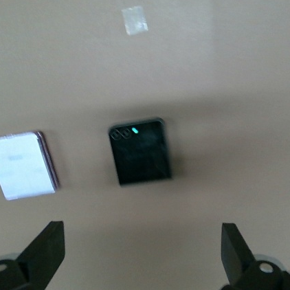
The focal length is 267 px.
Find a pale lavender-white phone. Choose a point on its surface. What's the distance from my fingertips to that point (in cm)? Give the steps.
Where the fingertips would meet: at (143, 228), depth ~ 16.4 cm
Pale lavender-white phone: at (20, 165), depth ~ 35.1 cm
Forward = object depth - fingertip depth = 35.1 - 16.4 = 18.7 cm
Right of the fingertips ~ -17.4 cm
Down from the fingertips ~ -1.3 cm
Total distance = sqrt(forward**2 + right**2 + down**2) = sqrt(18.7**2 + (-17.4)**2 + (-1.3)**2) = 25.6 cm
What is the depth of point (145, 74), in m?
0.33
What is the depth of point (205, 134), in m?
0.35
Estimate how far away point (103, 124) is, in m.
0.35
